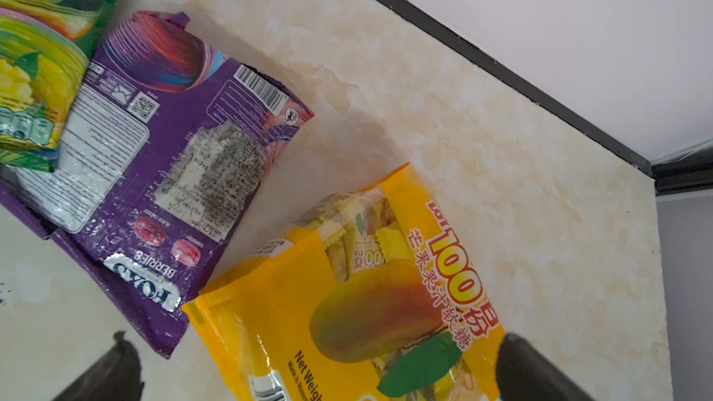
<question>Which side of the yellow mango packet located at (346, 335) is the inner side, facing the purple packet located at (158, 165), in the image, left or right?</question>
<answer>left</answer>
<question>If a tag for the gripper must sit beside it facing away from the purple packet located at (158, 165), should it go on the gripper's left or right side?</question>
<answer>right</answer>
